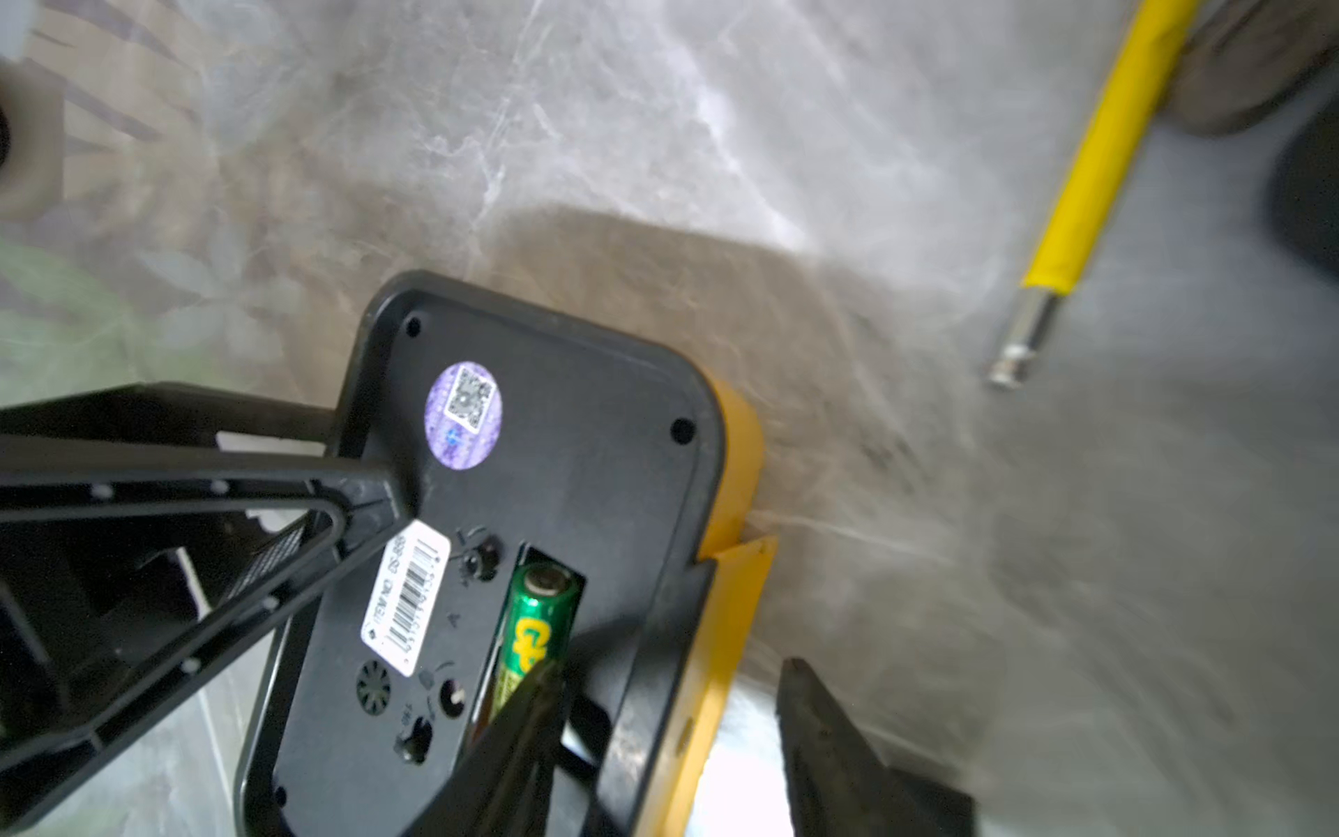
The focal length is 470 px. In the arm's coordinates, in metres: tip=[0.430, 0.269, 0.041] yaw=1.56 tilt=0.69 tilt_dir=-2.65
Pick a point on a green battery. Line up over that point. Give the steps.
Green battery: pixel (531, 622)
Where the gripper would land: (669, 685)
Error right in the picture ≈ -0.024 m
Error up in the picture ≈ 0.013 m
Picture right, in the arm's axes = (cos(yaw), sin(yaw)) = (cos(1.56), sin(1.56)) = (0.011, 1.000)
Picture up, in the arm's axes = (-sin(yaw), cos(yaw)) = (-1.000, 0.011)
Move = error right · picture right + error up · picture up = -0.024 · (0.011, 1.000) + 0.013 · (-1.000, 0.011) = (-0.013, -0.024) m
New position = tip + move = (0.430, 0.269) + (-0.013, -0.024) = (0.417, 0.245) m
Length of the move = √((-0.013)² + (-0.024)²) = 0.027 m
Lined up to begin with (within 0.02 m)? 0.027 ≥ 0.02, so no
